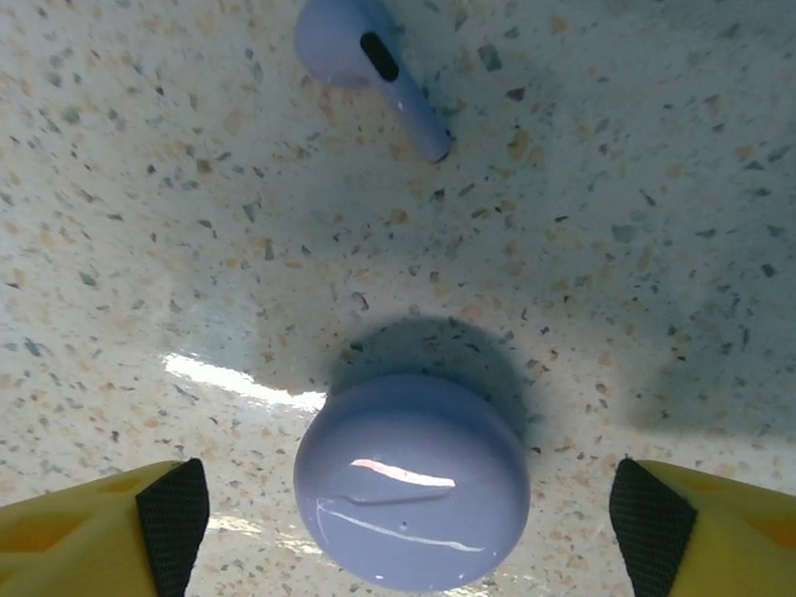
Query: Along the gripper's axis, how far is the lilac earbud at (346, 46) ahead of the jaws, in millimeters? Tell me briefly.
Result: 16 millimeters in the pointing direction.
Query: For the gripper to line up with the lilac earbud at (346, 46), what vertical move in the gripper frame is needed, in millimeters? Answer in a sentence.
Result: Offset is 75 millimeters up.
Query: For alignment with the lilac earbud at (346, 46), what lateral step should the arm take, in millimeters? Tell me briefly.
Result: 10 millimeters left, approximately.
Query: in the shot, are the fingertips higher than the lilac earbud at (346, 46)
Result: No.
